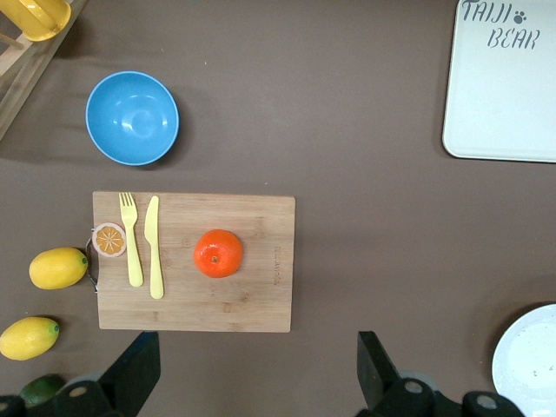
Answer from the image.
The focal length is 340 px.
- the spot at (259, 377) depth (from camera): 0.60 m
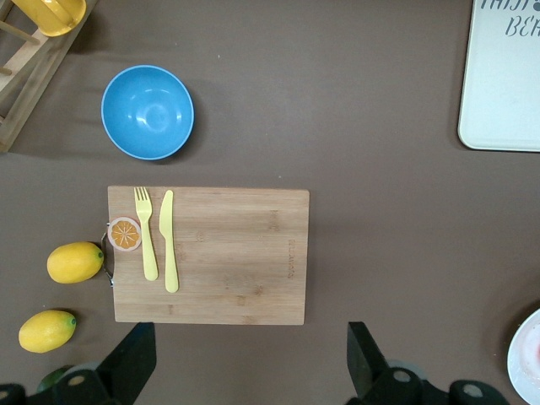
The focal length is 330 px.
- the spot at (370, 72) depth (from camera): 0.52 m
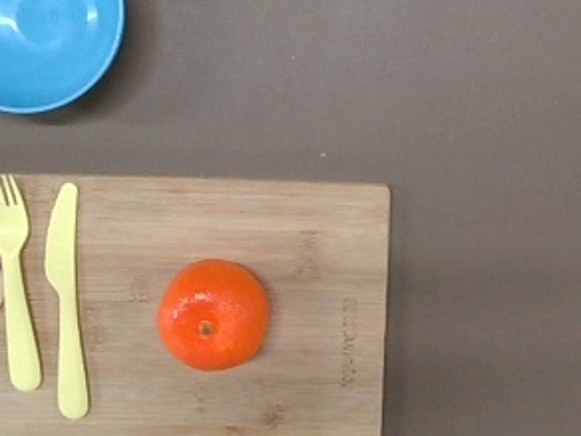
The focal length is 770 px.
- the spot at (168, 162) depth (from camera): 0.57 m
